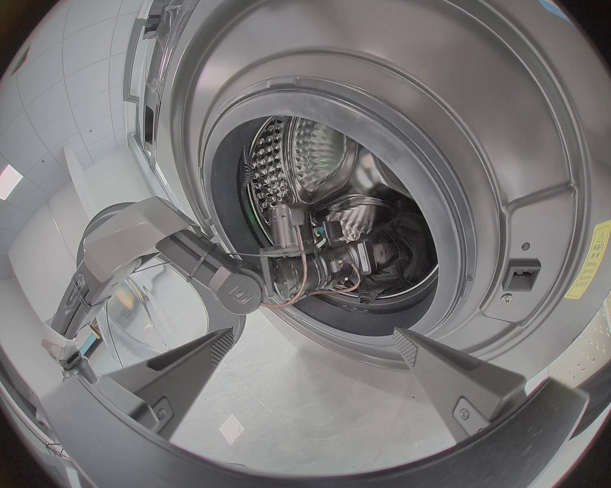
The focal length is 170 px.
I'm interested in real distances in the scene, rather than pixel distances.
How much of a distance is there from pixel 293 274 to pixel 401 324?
145 mm

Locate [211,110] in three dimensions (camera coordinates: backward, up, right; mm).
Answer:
(-121, 123, -87)

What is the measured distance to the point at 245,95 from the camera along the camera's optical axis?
0.301 feet

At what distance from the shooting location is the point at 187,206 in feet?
1.01

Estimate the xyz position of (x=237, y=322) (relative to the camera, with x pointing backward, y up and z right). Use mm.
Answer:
(-355, -178, -154)

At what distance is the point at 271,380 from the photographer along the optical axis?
50.9 centimetres

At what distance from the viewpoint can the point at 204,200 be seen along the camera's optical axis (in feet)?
0.81

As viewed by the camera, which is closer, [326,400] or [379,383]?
[379,383]

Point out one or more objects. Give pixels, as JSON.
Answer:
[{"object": "dark clothes", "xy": [408, 244]}]

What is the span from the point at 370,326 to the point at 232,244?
25.3 centimetres

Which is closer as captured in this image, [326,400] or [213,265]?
[213,265]

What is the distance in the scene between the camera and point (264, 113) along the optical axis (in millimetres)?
91

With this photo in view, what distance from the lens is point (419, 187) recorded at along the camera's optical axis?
2.83 inches

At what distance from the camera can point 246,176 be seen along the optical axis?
0.776 feet

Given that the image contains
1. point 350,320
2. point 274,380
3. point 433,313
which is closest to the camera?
point 433,313

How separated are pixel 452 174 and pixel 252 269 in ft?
0.68

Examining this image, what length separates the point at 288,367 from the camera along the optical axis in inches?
20.92

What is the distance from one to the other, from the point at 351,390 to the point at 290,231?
49.8cm
